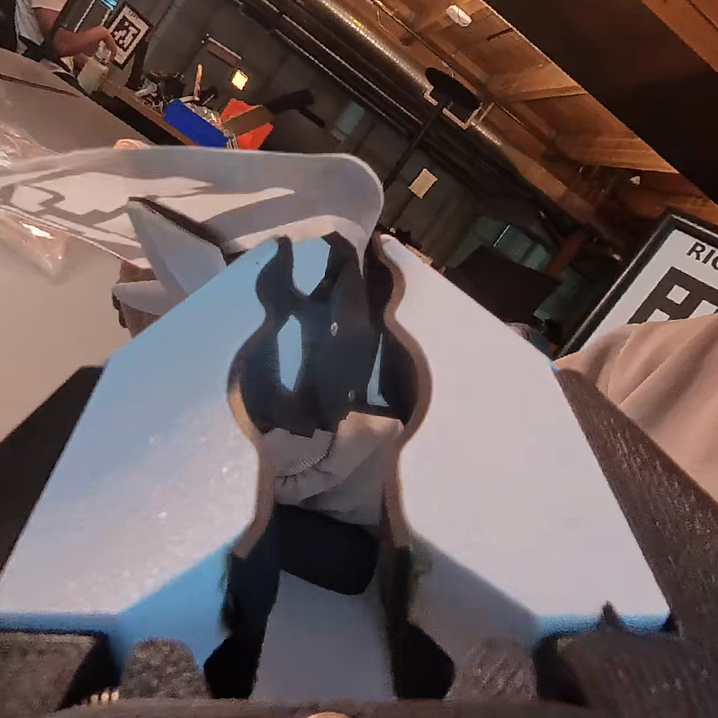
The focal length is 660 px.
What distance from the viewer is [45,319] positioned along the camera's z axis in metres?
0.47

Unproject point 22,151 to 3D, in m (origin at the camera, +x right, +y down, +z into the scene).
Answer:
(-0.327, -0.204, 0.612)

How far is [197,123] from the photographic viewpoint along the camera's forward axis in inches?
107.12

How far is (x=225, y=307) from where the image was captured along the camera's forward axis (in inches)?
4.18

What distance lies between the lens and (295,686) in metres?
0.32

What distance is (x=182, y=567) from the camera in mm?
69

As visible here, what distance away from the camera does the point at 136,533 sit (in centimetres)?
7.2

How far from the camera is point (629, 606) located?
0.07 metres

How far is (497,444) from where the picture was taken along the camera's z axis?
3.33 inches

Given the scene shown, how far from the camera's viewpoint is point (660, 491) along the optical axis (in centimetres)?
8.0
